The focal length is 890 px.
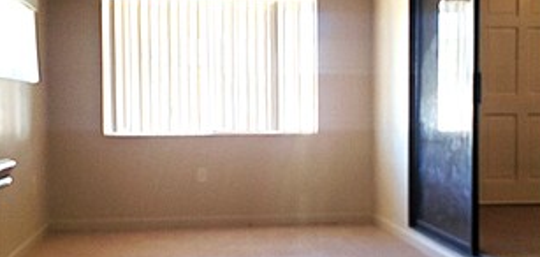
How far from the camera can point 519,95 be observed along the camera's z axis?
732 centimetres

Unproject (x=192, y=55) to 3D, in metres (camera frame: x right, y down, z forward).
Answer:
(-0.58, -0.55, 6.82)

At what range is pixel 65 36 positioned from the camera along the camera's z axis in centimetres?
673

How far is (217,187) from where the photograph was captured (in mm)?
6863

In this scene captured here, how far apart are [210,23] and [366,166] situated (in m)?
1.62

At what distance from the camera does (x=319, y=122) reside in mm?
6871

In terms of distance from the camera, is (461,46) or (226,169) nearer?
(461,46)

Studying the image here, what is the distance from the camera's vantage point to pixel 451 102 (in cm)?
499

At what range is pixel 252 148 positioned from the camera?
687cm

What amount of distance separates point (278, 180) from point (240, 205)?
35 centimetres

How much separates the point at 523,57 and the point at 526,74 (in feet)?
0.49

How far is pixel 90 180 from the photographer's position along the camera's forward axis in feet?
22.2

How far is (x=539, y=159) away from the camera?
7.34m

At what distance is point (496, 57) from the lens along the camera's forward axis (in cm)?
735

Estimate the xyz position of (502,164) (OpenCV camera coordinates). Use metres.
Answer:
(1.94, 0.30, 7.32)

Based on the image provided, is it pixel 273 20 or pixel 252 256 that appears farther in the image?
pixel 273 20

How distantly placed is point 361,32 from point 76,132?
227cm

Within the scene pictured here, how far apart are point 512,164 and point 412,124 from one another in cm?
196

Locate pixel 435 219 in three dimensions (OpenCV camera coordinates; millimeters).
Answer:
(1010, 554, 5387)

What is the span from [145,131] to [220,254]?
5.33ft

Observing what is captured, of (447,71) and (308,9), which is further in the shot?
(308,9)
